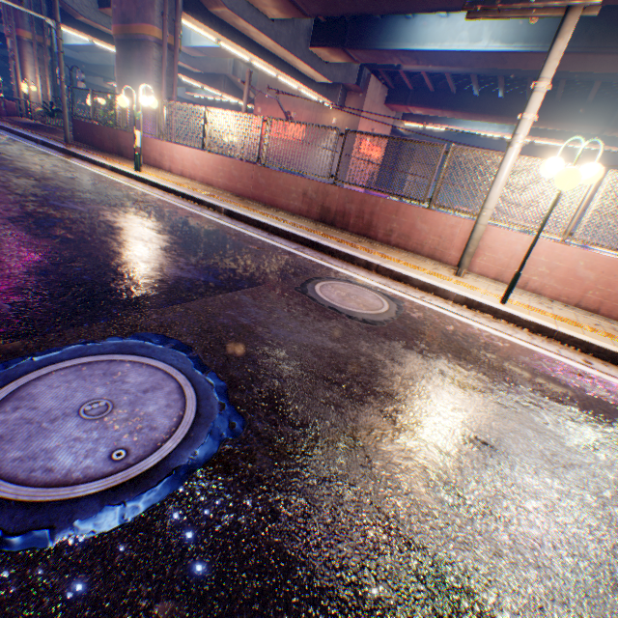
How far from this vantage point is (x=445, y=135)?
43.7 meters

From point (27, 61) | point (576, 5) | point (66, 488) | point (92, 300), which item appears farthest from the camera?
point (27, 61)

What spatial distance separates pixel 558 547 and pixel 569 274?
5.59 meters

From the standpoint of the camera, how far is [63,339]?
218 centimetres

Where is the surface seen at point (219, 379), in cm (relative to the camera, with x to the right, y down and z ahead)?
(-62, 49, 215)

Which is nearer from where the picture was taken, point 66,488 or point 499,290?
point 66,488

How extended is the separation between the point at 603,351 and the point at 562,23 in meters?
4.72

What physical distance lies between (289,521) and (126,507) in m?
0.70

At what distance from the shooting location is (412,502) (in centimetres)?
162

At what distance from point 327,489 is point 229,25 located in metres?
21.5

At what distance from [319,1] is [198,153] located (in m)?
9.60

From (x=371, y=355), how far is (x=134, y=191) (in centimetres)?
784

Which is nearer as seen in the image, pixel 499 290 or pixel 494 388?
pixel 494 388

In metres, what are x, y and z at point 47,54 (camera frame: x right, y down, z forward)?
(-16.93, -16.49, 20.03)

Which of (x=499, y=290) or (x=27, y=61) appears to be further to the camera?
(x=27, y=61)

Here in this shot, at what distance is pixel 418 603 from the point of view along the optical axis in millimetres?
1226

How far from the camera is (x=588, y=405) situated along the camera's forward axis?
2.98 meters

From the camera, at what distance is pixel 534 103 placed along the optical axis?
483 cm

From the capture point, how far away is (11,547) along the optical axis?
111cm

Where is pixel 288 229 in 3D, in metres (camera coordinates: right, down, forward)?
(-0.45, -1.71, 6.64)

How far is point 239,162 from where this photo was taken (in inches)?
369

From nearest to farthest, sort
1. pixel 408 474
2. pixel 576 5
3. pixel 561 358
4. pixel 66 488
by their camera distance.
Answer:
pixel 66 488 < pixel 408 474 < pixel 561 358 < pixel 576 5

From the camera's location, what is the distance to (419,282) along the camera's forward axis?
5.19 meters
